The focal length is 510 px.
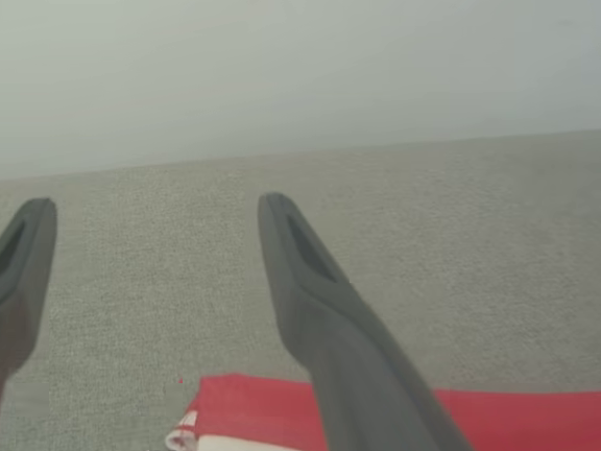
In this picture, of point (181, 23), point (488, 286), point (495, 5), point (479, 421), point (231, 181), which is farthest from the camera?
point (495, 5)

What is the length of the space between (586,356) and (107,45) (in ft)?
1.733

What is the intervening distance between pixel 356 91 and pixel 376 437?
26.17 inches

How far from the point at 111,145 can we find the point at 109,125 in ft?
0.094

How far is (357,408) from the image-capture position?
0.071 metres

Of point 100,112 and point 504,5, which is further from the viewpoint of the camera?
point 504,5

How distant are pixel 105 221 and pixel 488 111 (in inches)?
23.25

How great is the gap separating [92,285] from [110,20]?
14.38 inches

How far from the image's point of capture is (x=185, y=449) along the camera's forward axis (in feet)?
0.811

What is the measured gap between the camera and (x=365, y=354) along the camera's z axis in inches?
2.95

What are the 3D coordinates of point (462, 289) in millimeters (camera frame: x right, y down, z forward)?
(99, 39, 357)

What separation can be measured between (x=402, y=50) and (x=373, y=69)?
42mm

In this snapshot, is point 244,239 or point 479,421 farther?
point 244,239

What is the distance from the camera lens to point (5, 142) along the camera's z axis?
591 mm

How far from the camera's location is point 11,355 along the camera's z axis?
7.2 centimetres

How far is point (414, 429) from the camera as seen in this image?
6.6cm

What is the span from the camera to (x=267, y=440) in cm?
25.5

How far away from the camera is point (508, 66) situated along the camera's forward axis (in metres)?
0.747

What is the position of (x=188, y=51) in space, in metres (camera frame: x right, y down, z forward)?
(-0.133, -0.212, 0.596)

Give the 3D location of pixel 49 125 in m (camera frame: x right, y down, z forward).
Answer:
(-0.315, -0.125, 0.595)

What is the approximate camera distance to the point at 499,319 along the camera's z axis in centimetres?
34.0

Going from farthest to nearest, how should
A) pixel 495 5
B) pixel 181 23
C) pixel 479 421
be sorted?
pixel 495 5 > pixel 181 23 > pixel 479 421

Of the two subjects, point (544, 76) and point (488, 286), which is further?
point (544, 76)
